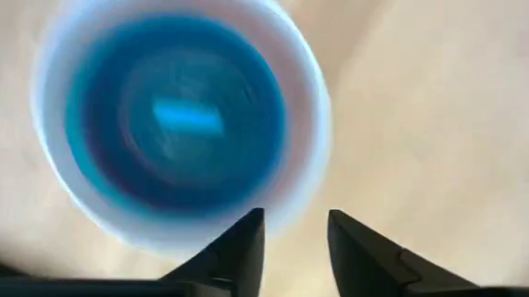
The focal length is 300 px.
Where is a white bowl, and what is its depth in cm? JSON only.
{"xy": [304, 111], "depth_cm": 21.3}
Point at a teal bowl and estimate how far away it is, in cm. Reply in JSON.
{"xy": [177, 115], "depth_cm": 21.0}
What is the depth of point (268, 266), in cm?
25.6
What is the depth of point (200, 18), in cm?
18.3
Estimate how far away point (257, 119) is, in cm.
21.4
